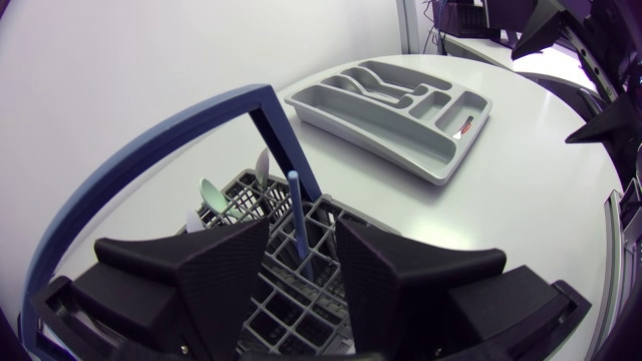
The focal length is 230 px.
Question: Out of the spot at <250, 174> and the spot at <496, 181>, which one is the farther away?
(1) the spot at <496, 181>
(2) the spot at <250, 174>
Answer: (1)

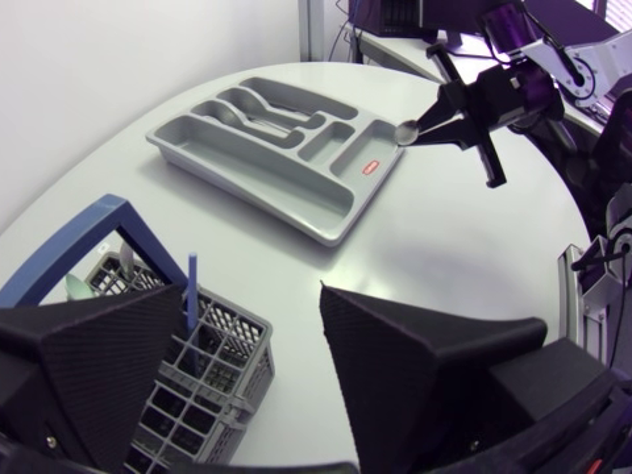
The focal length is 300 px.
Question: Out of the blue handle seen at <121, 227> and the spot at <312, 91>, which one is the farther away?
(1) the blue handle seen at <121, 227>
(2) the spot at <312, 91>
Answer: (2)

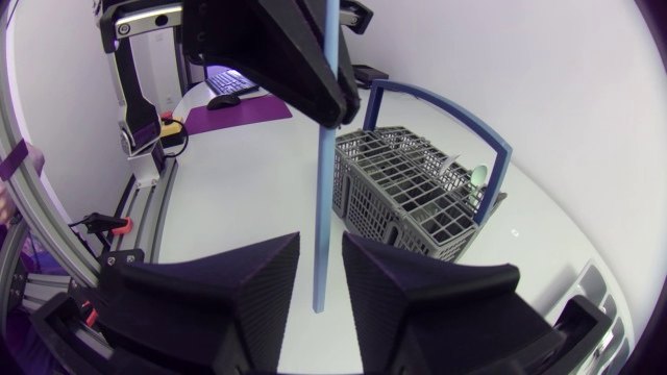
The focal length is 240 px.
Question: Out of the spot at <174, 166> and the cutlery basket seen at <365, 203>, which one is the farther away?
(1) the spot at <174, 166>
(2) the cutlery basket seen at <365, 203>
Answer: (1)

